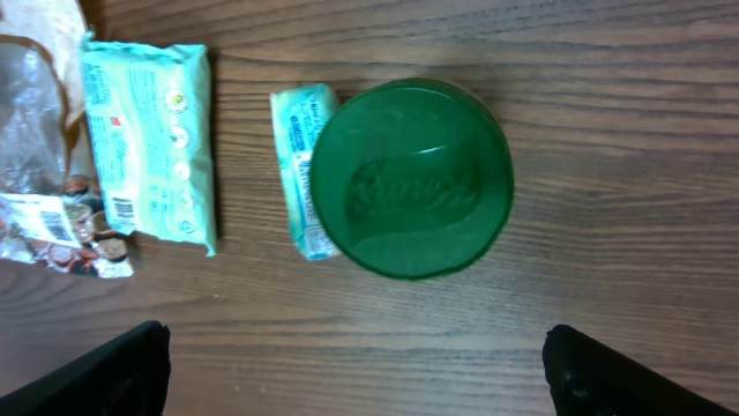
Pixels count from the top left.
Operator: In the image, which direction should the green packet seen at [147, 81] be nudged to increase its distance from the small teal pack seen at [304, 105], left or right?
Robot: left
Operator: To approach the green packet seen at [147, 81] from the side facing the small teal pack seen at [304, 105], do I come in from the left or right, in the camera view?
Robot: right
